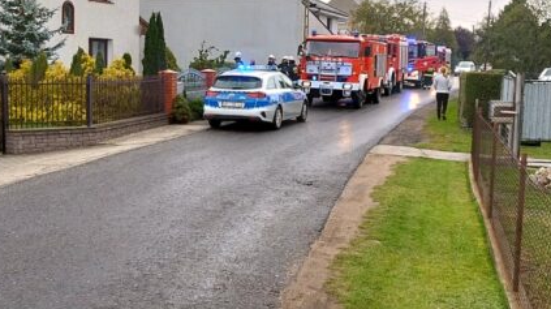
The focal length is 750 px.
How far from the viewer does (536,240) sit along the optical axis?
6.07 metres

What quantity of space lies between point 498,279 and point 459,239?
1.49 m

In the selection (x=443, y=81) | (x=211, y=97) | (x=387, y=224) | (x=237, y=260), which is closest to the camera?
(x=237, y=260)

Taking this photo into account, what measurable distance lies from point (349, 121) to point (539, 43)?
14.7 m

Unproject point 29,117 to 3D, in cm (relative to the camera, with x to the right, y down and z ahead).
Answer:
(-512, -76, 1553)

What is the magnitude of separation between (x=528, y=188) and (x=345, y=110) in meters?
21.0

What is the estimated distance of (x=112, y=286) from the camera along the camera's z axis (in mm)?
6644

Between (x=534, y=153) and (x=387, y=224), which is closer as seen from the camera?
(x=387, y=224)

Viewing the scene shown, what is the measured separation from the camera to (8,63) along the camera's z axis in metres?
18.5

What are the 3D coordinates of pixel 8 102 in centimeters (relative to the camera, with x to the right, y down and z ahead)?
(-534, -104, 1491)

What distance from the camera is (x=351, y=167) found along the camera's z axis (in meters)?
13.7

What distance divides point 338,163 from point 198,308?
326 inches

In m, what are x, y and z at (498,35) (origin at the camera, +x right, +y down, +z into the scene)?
(10.16, -5.42, 34.71)

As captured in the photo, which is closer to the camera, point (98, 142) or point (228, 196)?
point (228, 196)

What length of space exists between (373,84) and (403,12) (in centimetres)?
4253

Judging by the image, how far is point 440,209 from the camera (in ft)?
32.9

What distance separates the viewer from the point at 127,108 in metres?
18.4

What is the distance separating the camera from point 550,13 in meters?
33.8

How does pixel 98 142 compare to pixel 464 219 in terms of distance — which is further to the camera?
pixel 98 142

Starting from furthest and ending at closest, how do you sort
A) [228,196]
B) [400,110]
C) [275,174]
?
1. [400,110]
2. [275,174]
3. [228,196]

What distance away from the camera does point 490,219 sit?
9.11m

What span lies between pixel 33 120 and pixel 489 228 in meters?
10.2

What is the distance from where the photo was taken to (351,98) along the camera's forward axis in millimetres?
29840
